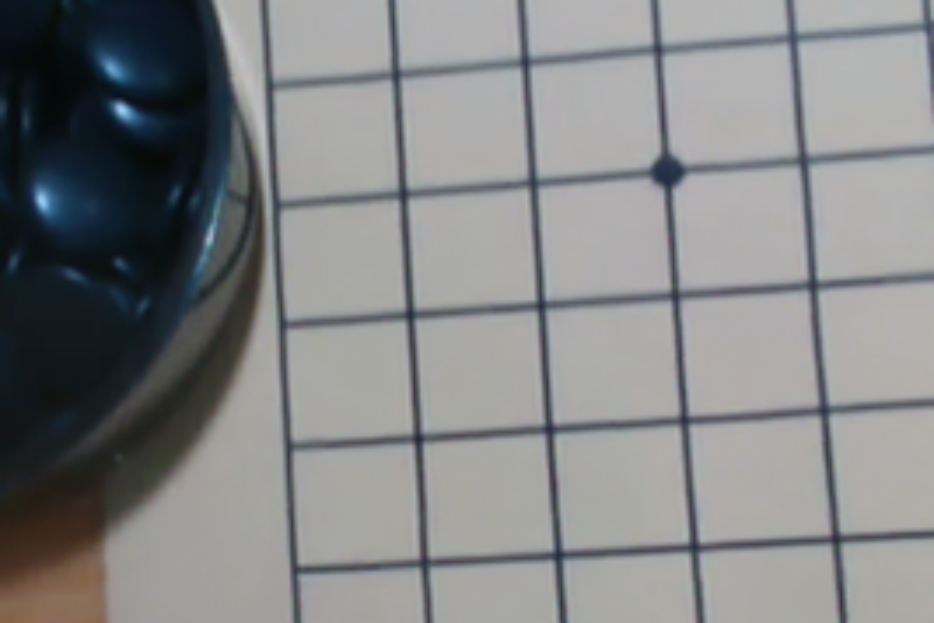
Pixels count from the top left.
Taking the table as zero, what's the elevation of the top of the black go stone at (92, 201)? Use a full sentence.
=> The top of the black go stone at (92, 201) is 0.039 m above the table.
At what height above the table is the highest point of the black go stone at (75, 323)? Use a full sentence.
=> Measured up from the table, the highest point of the black go stone at (75, 323) is at 0.038 m.
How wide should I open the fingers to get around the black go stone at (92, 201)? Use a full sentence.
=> The black go stone at (92, 201) measures 0.026 m across.
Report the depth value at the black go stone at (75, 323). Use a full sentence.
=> The camera is separated from the black go stone at (75, 323) by 0.255 m.
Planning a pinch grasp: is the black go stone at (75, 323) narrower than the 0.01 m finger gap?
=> no
